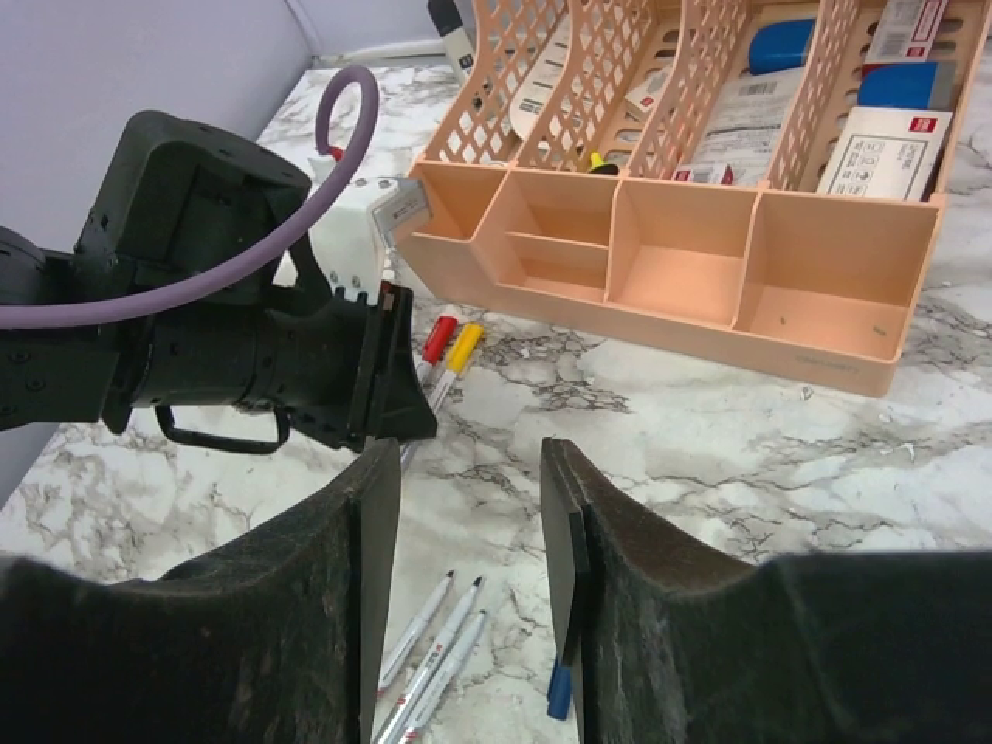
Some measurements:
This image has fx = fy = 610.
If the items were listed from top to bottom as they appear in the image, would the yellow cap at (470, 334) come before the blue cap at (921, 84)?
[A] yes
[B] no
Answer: [B] no
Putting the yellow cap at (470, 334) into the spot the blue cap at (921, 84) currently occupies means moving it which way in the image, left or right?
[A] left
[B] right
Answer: [B] right
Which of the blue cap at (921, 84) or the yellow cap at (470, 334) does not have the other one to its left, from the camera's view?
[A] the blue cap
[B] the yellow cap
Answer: [B] the yellow cap
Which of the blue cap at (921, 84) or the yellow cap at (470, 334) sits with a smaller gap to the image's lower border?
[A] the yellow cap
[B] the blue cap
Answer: [A] the yellow cap
